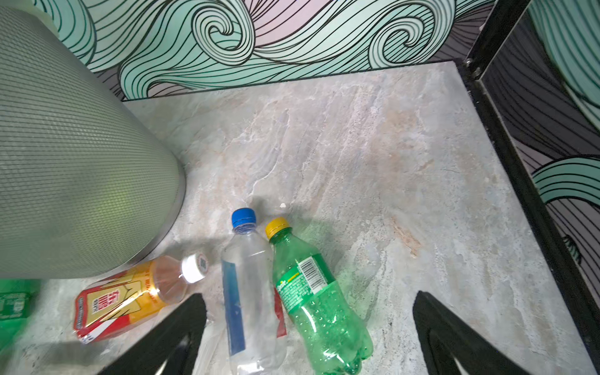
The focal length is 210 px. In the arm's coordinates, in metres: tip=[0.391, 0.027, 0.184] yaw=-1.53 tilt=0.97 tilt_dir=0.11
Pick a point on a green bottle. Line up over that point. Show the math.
Green bottle: pixel (334, 332)
Spot straight below the gripper: (320, 305)
Gap right in the picture: about 0.012 m
Gap up in the picture: about -0.022 m
Picture right, in the arm's axes = (cos(yaw), sin(yaw)) = (cos(-1.53), sin(-1.53)) = (0.041, -0.999)
Picture up, in the arm's axes = (-sin(yaw), cos(yaw)) = (0.999, 0.041)
Move = gap right * picture right + gap up * picture up = 0.012 * (0.041, -0.999) + (-0.022) * (0.999, 0.041) = (-0.021, -0.013) m
New position = tip + move = (0.391, 0.027) + (-0.021, -0.013) = (0.370, 0.014) m
Length of the move = sqrt((-0.021)^2 + (-0.013)^2) = 0.025 m
Lined up to begin with (within 0.02 m)? 0.025 >= 0.02, so no
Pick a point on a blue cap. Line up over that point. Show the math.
Blue cap: pixel (242, 216)
Spot straight below the gripper: (320, 305)
Gap right in the picture: about -0.095 m
Gap up in the picture: about 0.095 m
Picture right, in the arm's axes = (cos(yaw), sin(yaw)) = (cos(-1.53), sin(-1.53)) = (0.041, -0.999)
Picture up, in the arm's axes = (-sin(yaw), cos(yaw)) = (0.999, 0.041)
Move = gap right * picture right + gap up * picture up = -0.095 * (0.041, -0.999) + 0.095 * (0.999, 0.041) = (0.091, 0.099) m
New position = tip + move = (0.391, 0.027) + (0.091, 0.099) = (0.482, 0.126) m
Length of the move = sqrt(0.091^2 + 0.099^2) = 0.134 m
Lined up to begin with (within 0.02 m)? 0.134 >= 0.02, so no
